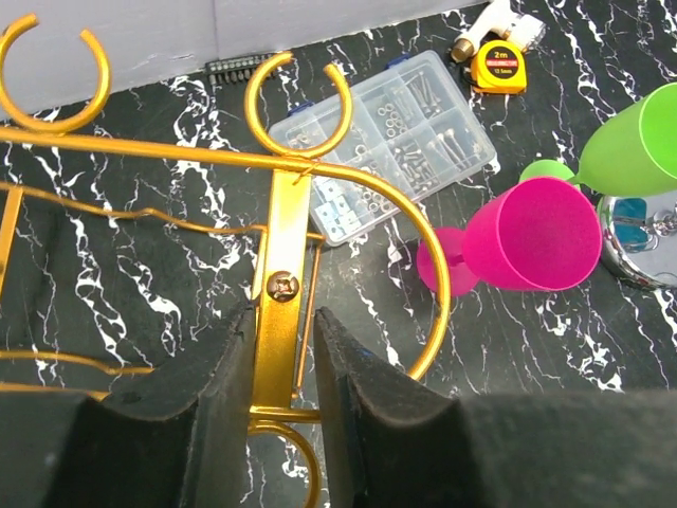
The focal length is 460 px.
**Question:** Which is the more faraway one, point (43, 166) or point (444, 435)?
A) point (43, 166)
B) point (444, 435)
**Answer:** A) point (43, 166)

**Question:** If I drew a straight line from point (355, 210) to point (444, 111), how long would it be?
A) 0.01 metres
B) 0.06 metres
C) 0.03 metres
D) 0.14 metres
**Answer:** D) 0.14 metres

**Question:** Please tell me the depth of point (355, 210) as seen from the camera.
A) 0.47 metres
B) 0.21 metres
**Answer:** A) 0.47 metres

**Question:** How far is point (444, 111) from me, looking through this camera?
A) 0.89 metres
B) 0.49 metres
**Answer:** B) 0.49 metres

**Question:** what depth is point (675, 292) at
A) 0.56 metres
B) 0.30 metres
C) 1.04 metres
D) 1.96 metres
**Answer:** A) 0.56 metres

